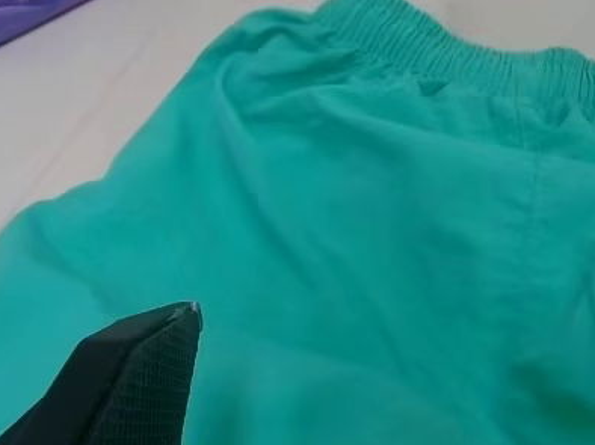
how far is it the gathered waistband seen at x=580, y=79 to the spot at pixel x=462, y=429
Measure in centimeters. Digits only.
14.7

Relative to the camera, is the spot at pixel x=112, y=409 nearer than the spot at pixel x=305, y=207? Answer yes or no.
yes

Find the depth of the gathered waistband seen at x=580, y=79. Measure in centimeters. Digits only.
21.7

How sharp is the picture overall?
Slightly soft and blurry

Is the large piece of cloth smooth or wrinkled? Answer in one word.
Wrinkled

I'd like the distance from the camera to the spot at pixel x=490, y=263. Measure in centimeters. Digits only.
16.3

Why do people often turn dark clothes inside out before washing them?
It helps protect the outer side from fading and rubbing.

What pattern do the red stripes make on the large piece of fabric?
The large fabric has no red stripes; it is plain teal green.

